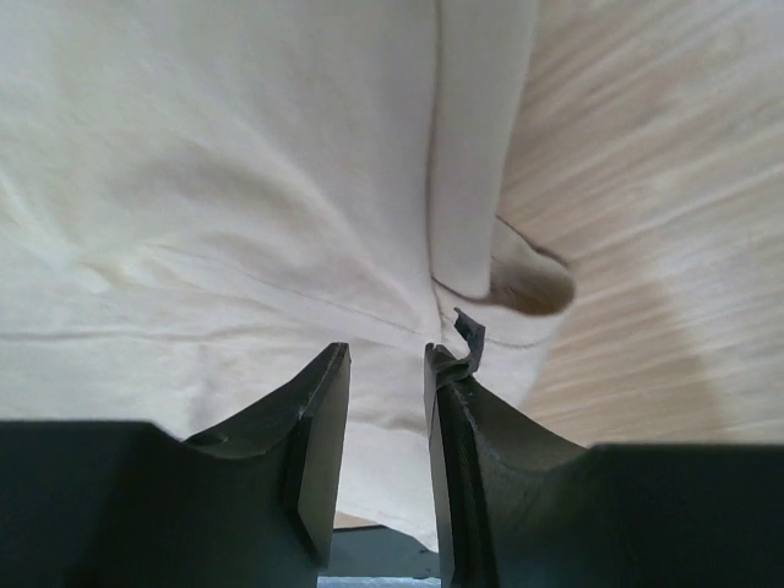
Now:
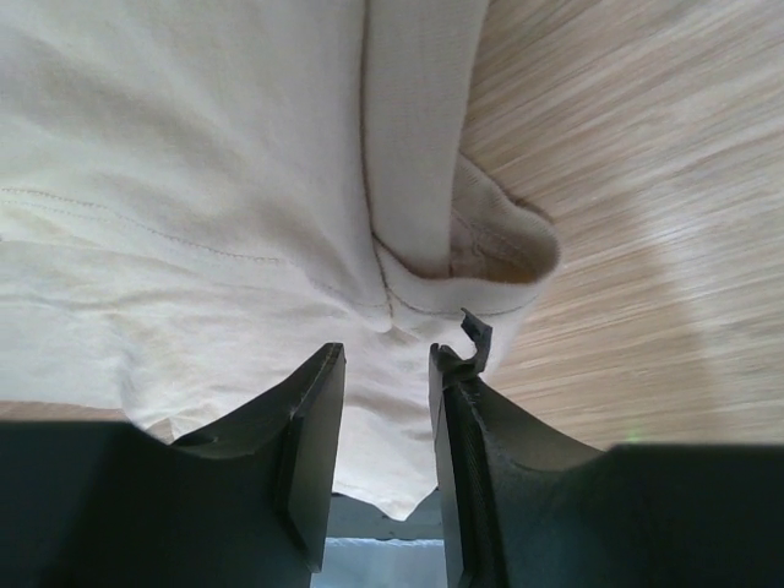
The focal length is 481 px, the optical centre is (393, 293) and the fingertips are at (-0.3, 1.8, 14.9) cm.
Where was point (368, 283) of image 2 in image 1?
[425, 316]
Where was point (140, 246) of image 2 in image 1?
[238, 289]
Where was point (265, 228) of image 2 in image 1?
[343, 276]
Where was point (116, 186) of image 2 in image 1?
[231, 243]
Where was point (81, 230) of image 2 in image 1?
[193, 277]
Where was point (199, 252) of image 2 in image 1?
[286, 295]
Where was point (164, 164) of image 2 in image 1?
[269, 227]
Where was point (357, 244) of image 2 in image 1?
[418, 287]
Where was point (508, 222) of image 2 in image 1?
[532, 265]
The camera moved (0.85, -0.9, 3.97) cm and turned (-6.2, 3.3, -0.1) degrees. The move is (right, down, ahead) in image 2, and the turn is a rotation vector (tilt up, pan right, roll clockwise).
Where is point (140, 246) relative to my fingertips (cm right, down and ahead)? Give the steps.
Same point in image 1: (238, 289)
Lens distortion: small
With the camera's turn undone = (238, 289) rotated by (6.2, -3.3, 0.1) degrees = (206, 236)
Parallax in x = 206 - 140 = 66 px
Pixels from centre = 206 - 393 = -187 px
Depth = (focal length × move right - pixels from centre × move ahead) / parallax = (481 × 0.85 - (-187) × 3.97) / 66 = (408.85 - (-742.39)) / 66 = 1151.24 / 66 = 17.4 cm
Right of the camera = (x - centre x) × depth / focal length = (140 - 393) × 17.4 / 481 = -9.2 cm
Down from the camera = (y - centre y) × depth / focal length = (246 - 293) × 17.4 / 481 = -1.7 cm
From the fingertips = (right, down, depth) - fingertips = (-9.2, -1.7, 17.4) - (-0.3, 1.8, 14.9) = (-8.9, -3.5, 2.5) cm
Would the fingertips close on that exact spot? no
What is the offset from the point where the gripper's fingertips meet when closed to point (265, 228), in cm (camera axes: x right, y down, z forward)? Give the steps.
Same point in image 1: (343, 276)
Lens distortion: small
With the camera's turn undone = (343, 276) rotated by (6.2, -3.3, 0.1) degrees = (314, 223)
Parallax in x = 314 - 265 = 49 px
Pixels from centre = 314 - 393 = -79 px
Depth = (focal length × move right - pixels from centre × move ahead) / parallax = (481 × 0.85 - (-79) × 3.97) / 49 = (408.85 - (-313.63)) / 49 = 722.48 / 49 = 14.7 cm
Right of the camera = (x - centre x) × depth / focal length = (265 - 393) × 14.7 / 481 = -3.9 cm
Down from the camera = (y - centre y) × depth / focal length = (228 - 293) × 14.7 / 481 = -2.0 cm
From the fingertips = (right, down, depth) - fingertips = (-3.9, -2.0, 14.7) - (-0.3, 1.8, 14.9) = (-3.6, -3.8, -0.2) cm
Would the fingertips close on that exact spot? no
